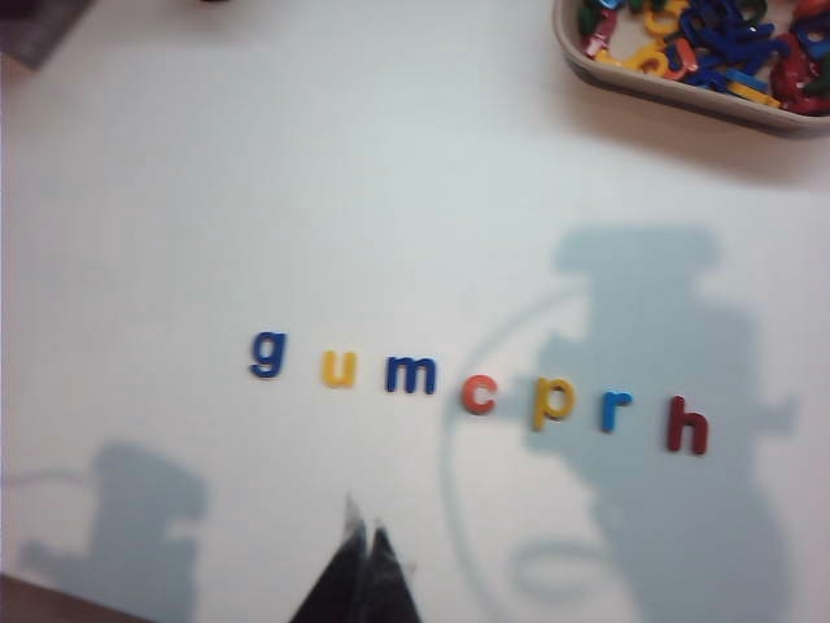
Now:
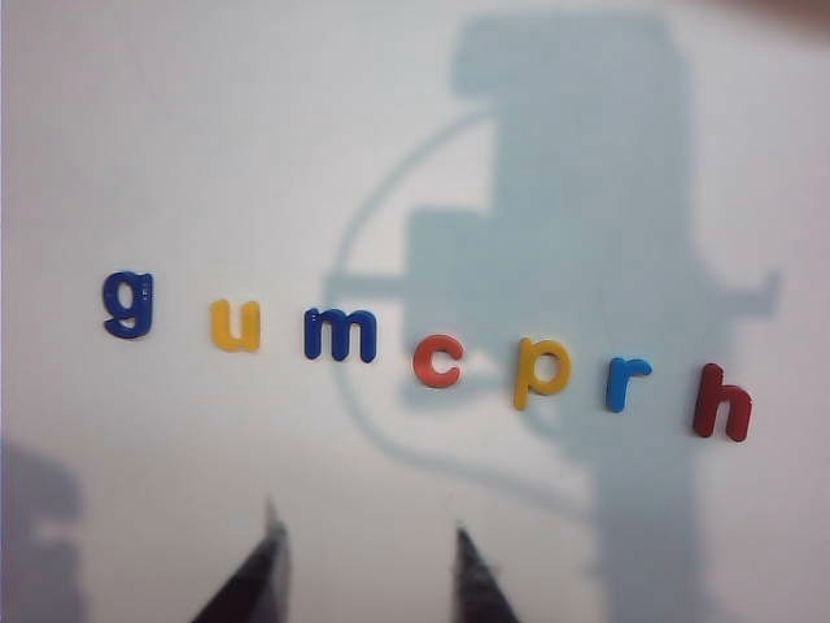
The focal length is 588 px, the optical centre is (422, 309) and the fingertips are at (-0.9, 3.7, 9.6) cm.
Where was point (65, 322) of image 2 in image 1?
[221, 367]
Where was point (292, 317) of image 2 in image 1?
[378, 362]
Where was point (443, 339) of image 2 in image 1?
[483, 379]
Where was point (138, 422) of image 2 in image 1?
[260, 440]
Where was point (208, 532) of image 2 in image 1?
[300, 527]
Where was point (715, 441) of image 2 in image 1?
[682, 455]
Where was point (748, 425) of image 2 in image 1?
[707, 442]
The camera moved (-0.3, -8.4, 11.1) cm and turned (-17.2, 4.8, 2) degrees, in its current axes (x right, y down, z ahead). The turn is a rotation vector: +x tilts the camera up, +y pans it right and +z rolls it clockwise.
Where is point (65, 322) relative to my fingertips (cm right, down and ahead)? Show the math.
Match in image 1: (221, 367)
Lens distortion: small
With the camera's turn undone = (221, 367) rotated by (17.2, -4.8, -2) degrees = (160, 196)
Shift in y = 196 − 322 = -126 px
Pixels from centre = 196 − 309 = -113 px
Depth = (focal length × move down − pixels from centre × move ahead) ÷ shift = (588 × (-8.4) − (-113) × 11.1) ÷ (-126) = (-4939.2 − (-1254.3)) ÷ (-126) = -3684.9 ÷ (-126) = 29.2 cm
Right of the camera ≈ -17.5 cm
Down from the camera ≈ 0.6 cm
Offset = (right, down, depth) − fingertips = (-17.5, 0.6, 29.2) − (-0.9, 3.7, 9.6) = (-16.6, -3.1, 19.6) cm
If I closed now, would that point be between the fingertips? no
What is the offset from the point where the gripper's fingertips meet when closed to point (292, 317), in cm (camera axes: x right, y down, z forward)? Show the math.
Match in image 1: (378, 362)
Lens distortion: small
With the camera's turn undone = (378, 362) rotated by (17.2, -4.8, -2) degrees = (325, 186)
Shift in y = 186 − 317 = -131 px
Pixels from centre = 186 − 309 = -123 px
Depth = (focal length × move down − pixels from centre × move ahead) ÷ shift = (588 × (-8.4) − (-123) × 11.1) ÷ (-131) = (-4939.2 − (-1365.3)) ÷ (-131) = -3573.9 ÷ (-131) = 27.3 cm
Right of the camera = (x − centre x) × depth ÷ focal length = (292 − 422) × 27.3 ÷ 588 = -6.0 cm
Down from the camera = (y − centre y) × depth ÷ focal length = (317 − 309) × 27.3 ÷ 588 = 0.4 cm
Offset = (right, down, depth) − fingertips = (-6.0, 0.4, 27.3) − (-0.9, 3.7, 9.6) = (-5.1, -3.3, 17.7) cm
If I closed now, would that point be between the fingertips? no
